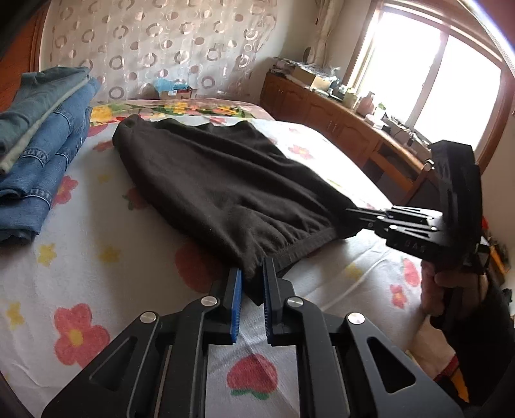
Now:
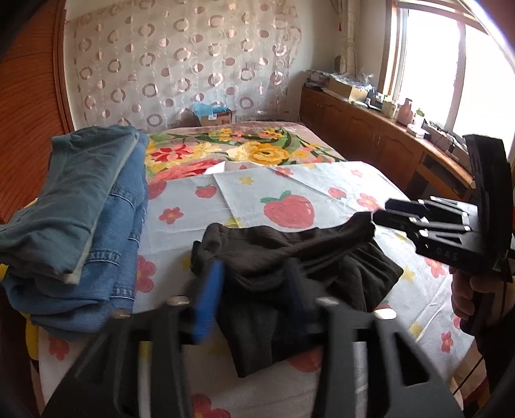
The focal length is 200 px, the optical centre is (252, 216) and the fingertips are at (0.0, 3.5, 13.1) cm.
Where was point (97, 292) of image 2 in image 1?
[18, 181]
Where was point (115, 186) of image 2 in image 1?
[59, 107]
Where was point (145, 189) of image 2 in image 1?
[85, 123]
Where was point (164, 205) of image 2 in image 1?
[100, 139]
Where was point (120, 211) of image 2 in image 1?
[58, 123]
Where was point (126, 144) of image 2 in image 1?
[78, 77]
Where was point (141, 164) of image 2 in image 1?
[86, 99]
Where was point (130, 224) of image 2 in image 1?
[64, 138]
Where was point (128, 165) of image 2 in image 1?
[75, 95]
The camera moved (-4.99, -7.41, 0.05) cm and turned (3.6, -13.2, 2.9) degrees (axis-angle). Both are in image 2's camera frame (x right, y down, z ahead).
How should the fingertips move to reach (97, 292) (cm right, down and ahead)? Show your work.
Match in image 1: (18, 181)
Lens distortion: too large to triangulate
Estimated depth ≈ 11.4 cm
Right of the camera ≈ -12.3 cm
Down from the camera ≈ 6.0 cm
Offset = (right, down, depth) - fingertips = (-12.3, 6.0, 11.4) - (0.0, 3.5, 13.1) = (-12.3, 2.5, -1.7) cm
Between the fingers? no
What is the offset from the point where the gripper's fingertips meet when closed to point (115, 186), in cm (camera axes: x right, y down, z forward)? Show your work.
Match in image 1: (59, 107)
Lens distortion: too large to triangulate
Estimated depth ≈ 17.0 cm
Right of the camera ≈ -14.3 cm
Down from the camera ≈ -3.1 cm
Offset = (right, down, depth) - fingertips = (-14.3, -3.1, 17.0) - (0.0, 3.5, 13.1) = (-14.3, -6.6, 3.9) cm
Between the fingers? no
